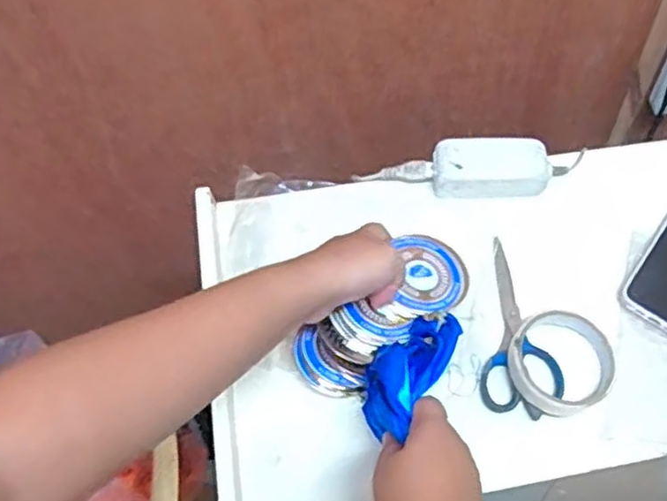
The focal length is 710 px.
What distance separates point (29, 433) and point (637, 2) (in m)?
0.718

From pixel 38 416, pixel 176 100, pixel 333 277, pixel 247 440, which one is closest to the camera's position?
pixel 38 416

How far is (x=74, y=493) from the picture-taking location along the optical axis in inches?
14.55

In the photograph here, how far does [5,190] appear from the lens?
0.877 meters

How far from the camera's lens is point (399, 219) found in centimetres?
64.9

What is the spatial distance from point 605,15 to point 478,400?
47.2 cm

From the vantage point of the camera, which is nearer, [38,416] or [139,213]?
[38,416]

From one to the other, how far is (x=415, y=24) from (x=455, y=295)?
12.42 inches

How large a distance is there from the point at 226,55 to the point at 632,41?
45.4 centimetres

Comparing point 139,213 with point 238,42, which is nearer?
point 238,42

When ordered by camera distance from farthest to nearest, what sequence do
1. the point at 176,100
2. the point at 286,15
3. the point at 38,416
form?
the point at 176,100 → the point at 286,15 → the point at 38,416

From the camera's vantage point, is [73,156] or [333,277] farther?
[73,156]

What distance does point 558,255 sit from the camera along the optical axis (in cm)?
62.2

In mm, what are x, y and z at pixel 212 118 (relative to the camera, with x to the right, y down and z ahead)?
(-128, -143, 837)

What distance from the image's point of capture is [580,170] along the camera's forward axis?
0.655 meters

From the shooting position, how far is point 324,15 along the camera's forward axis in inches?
28.35

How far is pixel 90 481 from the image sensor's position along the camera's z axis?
37.4 centimetres

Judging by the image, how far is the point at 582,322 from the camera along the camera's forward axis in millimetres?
562

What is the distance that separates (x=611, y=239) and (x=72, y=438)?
47.3 cm

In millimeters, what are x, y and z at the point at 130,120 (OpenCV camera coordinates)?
(-209, -135, 819)

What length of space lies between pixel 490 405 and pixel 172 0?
1.482 ft

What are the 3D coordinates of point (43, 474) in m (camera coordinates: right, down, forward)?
(-0.133, 0.106, 0.352)

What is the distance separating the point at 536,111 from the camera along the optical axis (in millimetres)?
887
